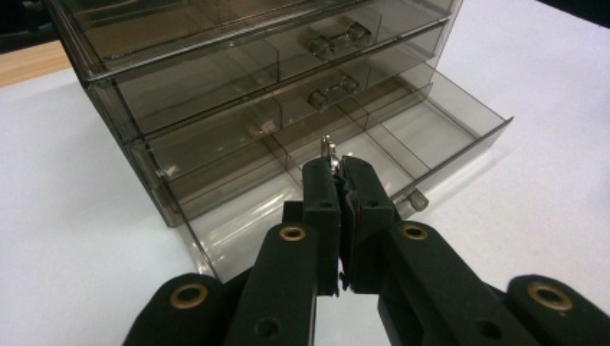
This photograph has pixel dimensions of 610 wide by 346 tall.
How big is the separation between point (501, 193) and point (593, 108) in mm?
155

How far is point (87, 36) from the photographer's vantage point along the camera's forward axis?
0.409 feet

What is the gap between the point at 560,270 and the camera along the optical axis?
183 mm

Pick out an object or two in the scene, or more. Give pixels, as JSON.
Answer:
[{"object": "small silver ornament", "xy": [328, 149]}]

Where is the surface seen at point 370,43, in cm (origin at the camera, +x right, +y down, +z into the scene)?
(3.9, -7.8, 18.8)

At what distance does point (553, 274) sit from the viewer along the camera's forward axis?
0.181m

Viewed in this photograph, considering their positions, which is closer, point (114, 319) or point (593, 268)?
point (114, 319)

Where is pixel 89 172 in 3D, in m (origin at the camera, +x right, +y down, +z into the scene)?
(-0.145, -0.001, 0.209)

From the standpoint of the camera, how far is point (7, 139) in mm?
224

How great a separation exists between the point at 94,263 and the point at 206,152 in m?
0.090

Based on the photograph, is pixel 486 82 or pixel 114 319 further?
pixel 486 82

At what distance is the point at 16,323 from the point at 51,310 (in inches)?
0.56

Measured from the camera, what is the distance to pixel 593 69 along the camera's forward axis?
0.315 meters

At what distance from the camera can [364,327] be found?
15.9 centimetres

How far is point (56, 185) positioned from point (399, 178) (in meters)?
0.228

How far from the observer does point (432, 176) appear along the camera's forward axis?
0.622 feet

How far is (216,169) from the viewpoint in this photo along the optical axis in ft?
0.696
